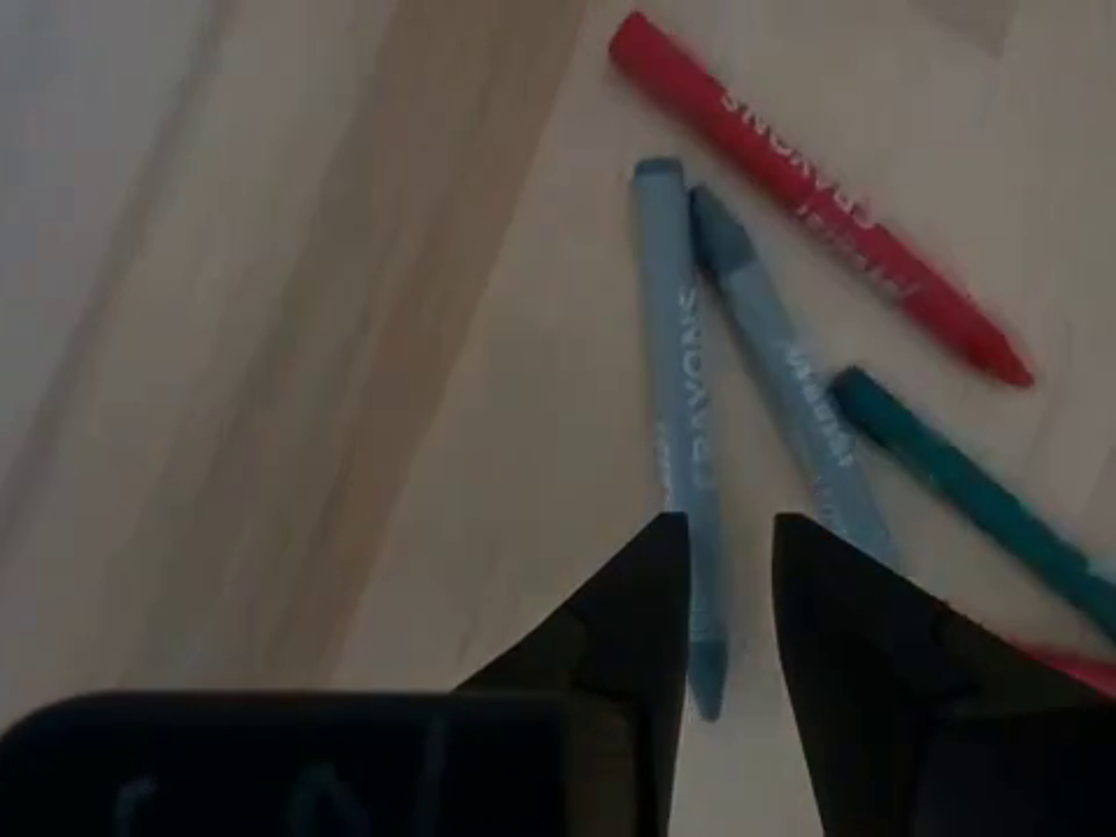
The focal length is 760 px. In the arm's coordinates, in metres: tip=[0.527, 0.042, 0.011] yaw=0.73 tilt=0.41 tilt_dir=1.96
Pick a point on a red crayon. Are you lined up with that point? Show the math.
Red crayon: at (652, 59)
Spot straight below the gripper: (727, 547)
Offset right in the picture ≈ -0.013 m
Offset up in the picture ≈ 0.074 m
Picture right, in the arm's axes = (cos(yaw), sin(yaw)) = (cos(0.73), sin(0.73)) = (0.745, 0.667)
Picture up, in the arm's axes = (-sin(yaw), cos(yaw)) = (-0.667, 0.745)
Move = offset right * picture right + offset up * picture up = -0.013 * (0.745, 0.667) + 0.074 * (-0.667, 0.745) = (-0.059, 0.046) m
Target = tip + move = (0.527, 0.042) + (-0.059, 0.046) = (0.468, 0.088) m
Distance to move = sqrt((-0.059)^2 + 0.046^2) = 0.075 m
Lined up (within 0.02 m)? 0.075 >= 0.02, so no
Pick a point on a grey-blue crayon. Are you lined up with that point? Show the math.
Grey-blue crayon: at (661, 201)
Spot straight below the gripper: (727, 547)
Offset right in the picture ≈ -0.011 m
Offset up in the picture ≈ 0.053 m
Picture right, in the arm's axes = (cos(yaw), sin(yaw)) = (cos(0.73), sin(0.73)) = (0.745, 0.667)
Picture up, in the arm's axes = (-sin(yaw), cos(yaw)) = (-0.667, 0.745)
Move = offset right * picture right + offset up * picture up = -0.011 * (0.745, 0.667) + 0.053 * (-0.667, 0.745) = (-0.044, 0.032) m
Target = tip + move = (0.527, 0.042) + (-0.044, 0.032) = (0.483, 0.074) m
Distance to move = sqrt((-0.044)^2 + 0.032^2) = 0.054 m
Lined up (within 0.02 m)? 0.054 >= 0.02, so no
